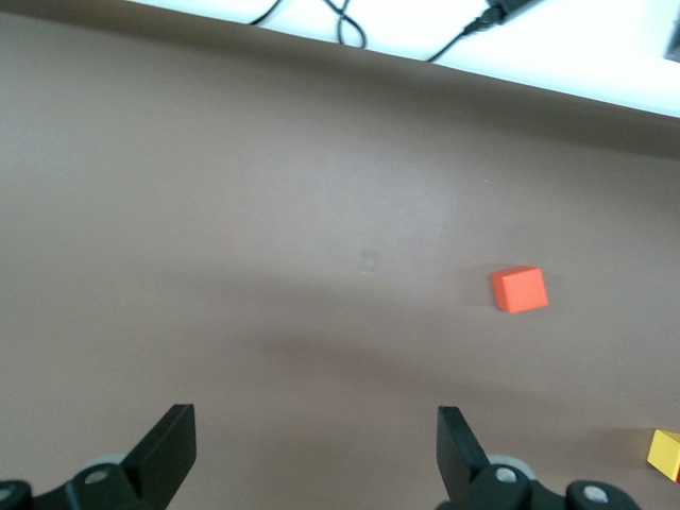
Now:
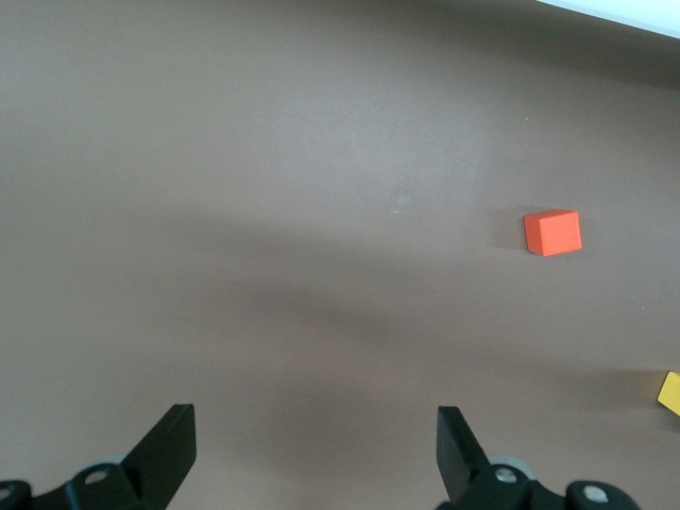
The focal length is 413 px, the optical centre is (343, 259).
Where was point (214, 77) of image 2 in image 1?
[191, 151]
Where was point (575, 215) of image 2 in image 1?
[538, 271]
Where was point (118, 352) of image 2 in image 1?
[94, 417]
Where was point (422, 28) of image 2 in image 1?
[382, 103]
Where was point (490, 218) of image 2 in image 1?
[457, 276]
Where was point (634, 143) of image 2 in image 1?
[592, 201]
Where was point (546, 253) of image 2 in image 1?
[513, 309]
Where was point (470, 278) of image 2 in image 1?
[441, 336]
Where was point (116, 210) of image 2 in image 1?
[97, 277]
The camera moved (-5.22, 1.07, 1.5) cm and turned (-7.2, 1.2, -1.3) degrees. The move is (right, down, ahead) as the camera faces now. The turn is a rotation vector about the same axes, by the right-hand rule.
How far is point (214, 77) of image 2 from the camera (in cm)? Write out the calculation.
In image 1: (191, 151)
Lens distortion: small
With the camera's turn undone = (191, 151) rotated by (7.2, -1.2, 1.3) degrees = (178, 88)
Disparity in x = 178 - 214 = -36 px
Pixels from centre = 178 - 343 = -165 px
Depth = (focal length * move right - pixels from centre * move ahead) / disparity = (413 * (-5.22) - (-165) * 1.5) / (-36) = (-2155.86 - (-247.5)) / (-36) = -1908.36 / (-36) = 53.0 cm
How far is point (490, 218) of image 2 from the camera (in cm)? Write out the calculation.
In image 1: (457, 276)
Lens distortion: small
With the camera's turn undone = (457, 276) rotated by (7.2, -1.2, 1.3) degrees = (448, 227)
Disparity in x = 448 - 490 = -42 px
Pixels from centre = 448 - 343 = 105 px
Depth = (focal length * move right - pixels from centre * move ahead) / disparity = (413 * (-5.22) - 105 * 1.5) / (-42) = (-2155.86 - 157.5) / (-42) = -2313.36 / (-42) = 55.1 cm
